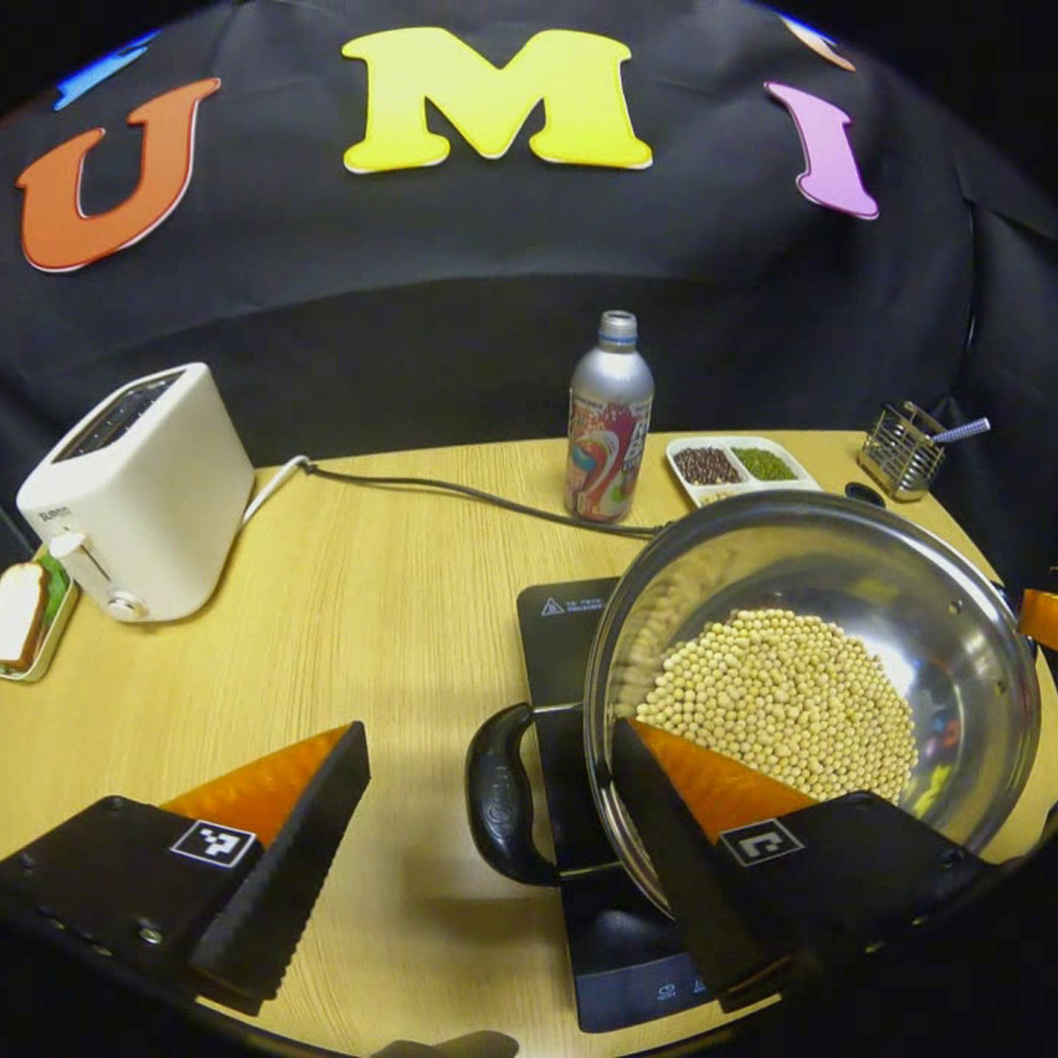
### What width must the gripper clear to close on the drink bottle near (609, 441), in m?
About 0.057 m, judging by the image.

### Does the black induction cooktop near (569, 625) or the round wooden table near (297, 661) sit farther from the camera?
The round wooden table is farther.

### From this vantage point, how far off is the drink bottle near (609, 441), in m?
The camera is 0.319 m from the drink bottle near (609, 441).

### I want to know how far the round wooden table near (297, 661) is from the black induction cooktop near (569, 625). Give it in m.
roughly 0.190 m

### From the camera, how far is the white toaster near (144, 492), in m?
Approximately 0.254 m.

